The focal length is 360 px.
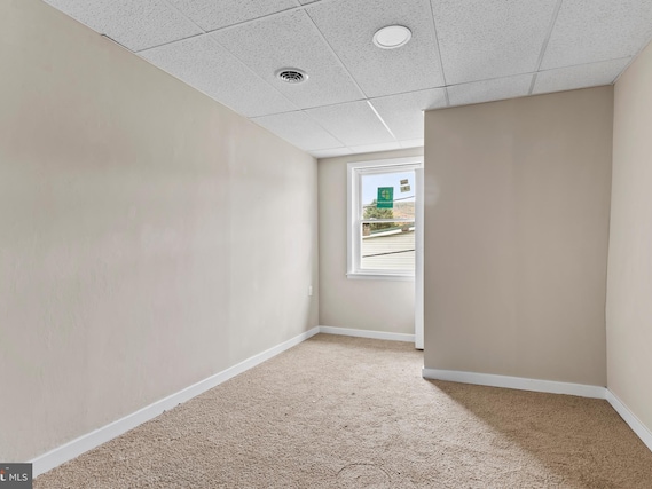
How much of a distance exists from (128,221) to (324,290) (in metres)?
3.06

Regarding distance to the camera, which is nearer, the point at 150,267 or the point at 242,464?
the point at 242,464

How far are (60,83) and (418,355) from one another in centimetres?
380

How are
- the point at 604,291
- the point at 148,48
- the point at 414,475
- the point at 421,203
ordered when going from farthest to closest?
the point at 421,203, the point at 604,291, the point at 148,48, the point at 414,475

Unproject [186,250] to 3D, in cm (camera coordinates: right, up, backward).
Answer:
(-107, -4, -274)

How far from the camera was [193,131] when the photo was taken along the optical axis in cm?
281

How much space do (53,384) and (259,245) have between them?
2093mm

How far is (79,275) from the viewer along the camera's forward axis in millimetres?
1999

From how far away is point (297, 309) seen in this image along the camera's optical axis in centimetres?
442

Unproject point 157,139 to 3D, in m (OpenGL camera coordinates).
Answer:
(-1.18, 0.74, -2.51)

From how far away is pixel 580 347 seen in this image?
9.43 feet

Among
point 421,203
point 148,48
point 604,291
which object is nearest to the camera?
point 148,48

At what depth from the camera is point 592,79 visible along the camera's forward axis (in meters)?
2.70

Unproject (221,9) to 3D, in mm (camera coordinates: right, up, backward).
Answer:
(-546, 1226, -1880)

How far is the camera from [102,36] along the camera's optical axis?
6.94ft

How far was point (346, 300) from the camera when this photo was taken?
4857 millimetres

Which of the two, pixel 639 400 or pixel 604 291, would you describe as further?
pixel 604 291

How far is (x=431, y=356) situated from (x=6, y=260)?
3.07 meters

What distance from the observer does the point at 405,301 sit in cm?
455

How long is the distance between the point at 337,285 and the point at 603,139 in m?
3.19

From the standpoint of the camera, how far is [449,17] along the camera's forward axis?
1.97m

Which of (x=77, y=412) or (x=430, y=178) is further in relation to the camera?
(x=430, y=178)

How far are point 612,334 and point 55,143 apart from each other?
3.82 metres
